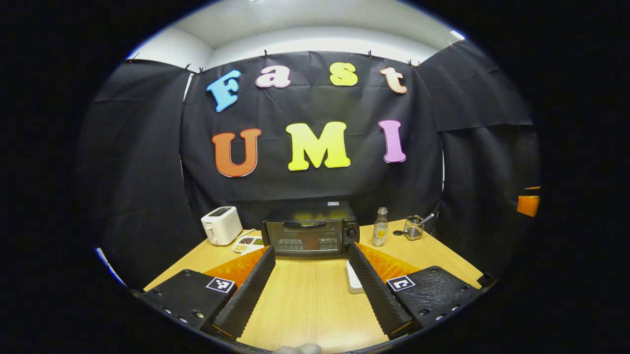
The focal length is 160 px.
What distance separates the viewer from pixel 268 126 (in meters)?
0.828

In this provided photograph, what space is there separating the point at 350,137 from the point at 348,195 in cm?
37.6

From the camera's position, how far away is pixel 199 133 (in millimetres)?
756

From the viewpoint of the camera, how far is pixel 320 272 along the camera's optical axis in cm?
45.6

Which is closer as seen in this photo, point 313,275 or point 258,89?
point 313,275

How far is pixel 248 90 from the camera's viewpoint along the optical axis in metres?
0.782

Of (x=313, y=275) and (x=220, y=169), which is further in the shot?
(x=220, y=169)

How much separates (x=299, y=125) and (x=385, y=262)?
87.3 cm

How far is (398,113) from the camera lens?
798 millimetres

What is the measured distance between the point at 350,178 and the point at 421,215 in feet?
1.982

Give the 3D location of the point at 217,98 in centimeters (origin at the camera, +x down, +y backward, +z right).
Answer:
(-62.4, -76.3, -63.4)

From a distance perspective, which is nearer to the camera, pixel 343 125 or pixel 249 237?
pixel 249 237

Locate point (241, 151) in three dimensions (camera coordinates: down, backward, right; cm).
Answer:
(-19.0, -82.7, -41.4)

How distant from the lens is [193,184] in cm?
79.8

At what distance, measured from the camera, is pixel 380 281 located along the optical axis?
0.232 feet

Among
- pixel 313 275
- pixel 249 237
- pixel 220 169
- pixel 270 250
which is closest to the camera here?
pixel 270 250

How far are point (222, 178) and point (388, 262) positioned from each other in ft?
3.081

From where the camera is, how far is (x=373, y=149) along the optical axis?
2.798 feet

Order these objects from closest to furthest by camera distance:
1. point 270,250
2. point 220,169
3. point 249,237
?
point 270,250
point 249,237
point 220,169

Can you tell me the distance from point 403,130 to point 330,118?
0.460m

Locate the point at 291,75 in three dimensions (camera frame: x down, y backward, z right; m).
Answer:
(-0.770, -0.797, -0.143)

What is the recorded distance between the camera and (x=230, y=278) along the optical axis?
0.247 ft

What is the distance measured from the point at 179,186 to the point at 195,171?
0.156 metres
